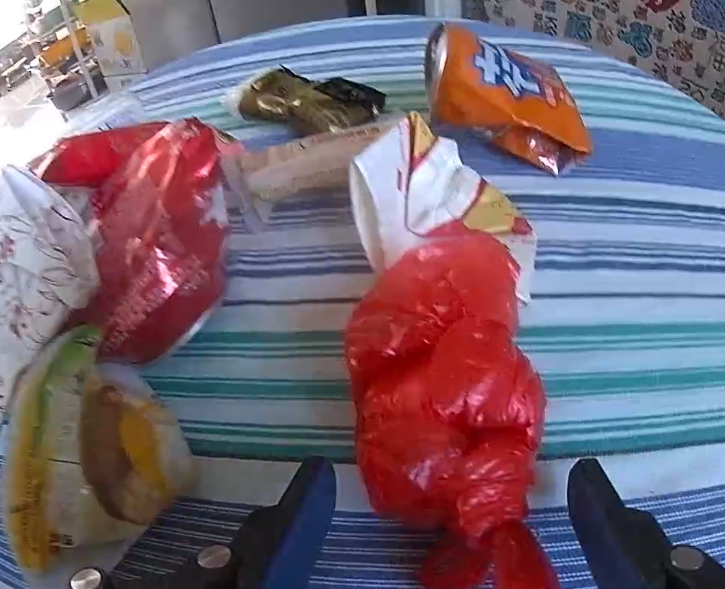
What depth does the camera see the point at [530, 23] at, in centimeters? 69.1 centimeters
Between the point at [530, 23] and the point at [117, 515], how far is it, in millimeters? 867 millimeters
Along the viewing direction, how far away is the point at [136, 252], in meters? 0.155 meters
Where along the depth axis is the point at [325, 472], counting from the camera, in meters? 0.107 meters
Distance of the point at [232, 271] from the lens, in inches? 8.0 inches
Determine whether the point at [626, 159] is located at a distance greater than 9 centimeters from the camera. yep
